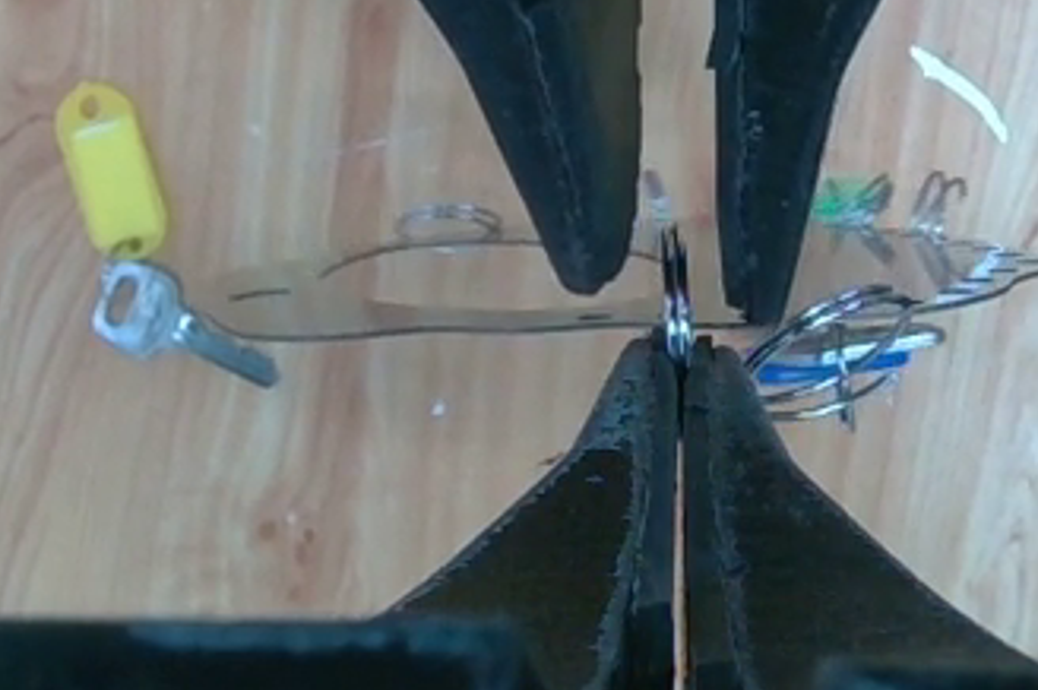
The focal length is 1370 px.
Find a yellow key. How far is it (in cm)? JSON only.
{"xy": [96, 118], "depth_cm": 36.7}
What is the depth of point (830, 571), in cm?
8.7
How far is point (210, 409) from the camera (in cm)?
37.0
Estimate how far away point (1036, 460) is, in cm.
35.9
